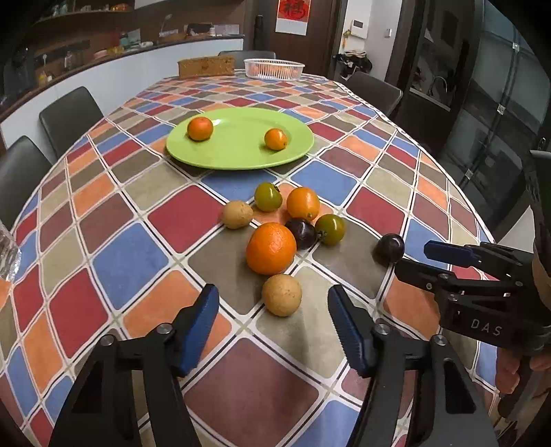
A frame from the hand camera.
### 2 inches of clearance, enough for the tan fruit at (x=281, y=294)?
Yes.

